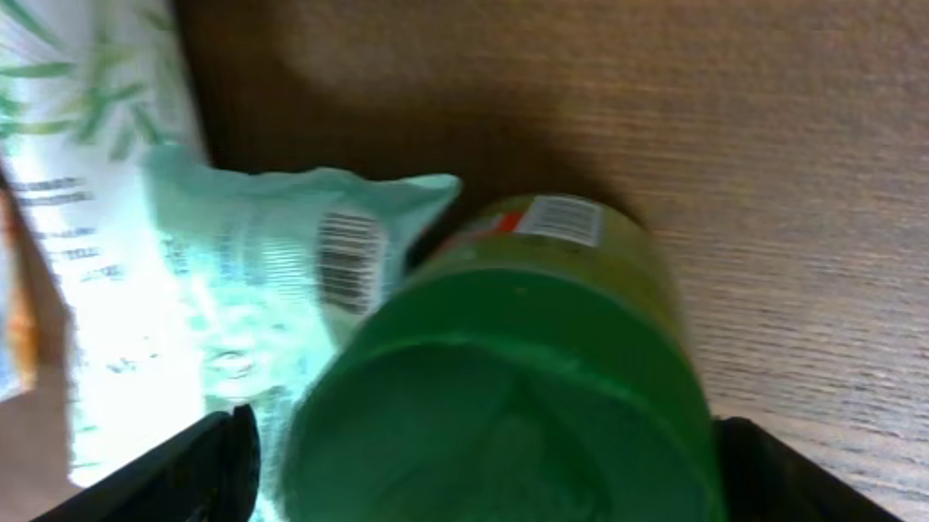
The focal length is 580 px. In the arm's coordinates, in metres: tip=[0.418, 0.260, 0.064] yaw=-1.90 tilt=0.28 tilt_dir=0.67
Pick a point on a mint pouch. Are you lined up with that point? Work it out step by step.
Mint pouch: at (290, 267)
Where the gripper would land: (470, 448)
Offset right in the picture ≈ -0.048 m
Offset up in the picture ≈ 0.019 m
Picture right, in the arm's axes = (cos(yaw), sin(yaw)) = (cos(-1.90), sin(-1.90)) = (-0.323, -0.946)
Picture up, in the arm's axes = (-sin(yaw), cos(yaw)) = (0.946, -0.323)
Move = offset right × picture right + offset up × picture up = -0.048 × (-0.323, -0.946) + 0.019 × (0.946, -0.323) = (0.033, 0.039) m
Target = tip + move = (0.418, 0.260) + (0.033, 0.039) = (0.451, 0.299) m
Length of the move = √(0.033² + 0.039²) = 0.051 m
Lined up (within 0.02 m)? 0.051 ≥ 0.02, so no
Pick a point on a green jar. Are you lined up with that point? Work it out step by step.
Green jar: at (504, 399)
Where the gripper would land: (470, 448)
Offset right in the picture ≈ 0.008 m
Offset up in the picture ≈ 0.020 m
Picture right, in the arm's axes = (cos(yaw), sin(yaw)) = (cos(-1.90), sin(-1.90)) = (-0.323, -0.946)
Picture up, in the arm's axes = (-sin(yaw), cos(yaw)) = (0.946, -0.323)
Move = offset right × picture right + offset up × picture up = 0.008 × (-0.323, -0.946) + 0.020 × (0.946, -0.323) = (0.016, -0.014) m
Target = tip + move = (0.418, 0.260) + (0.016, -0.014) = (0.434, 0.246) m
Length of the move = √(0.016² + (-0.014)²) = 0.021 m
Lined up (within 0.02 m)? 0.021 ≥ 0.02, so no
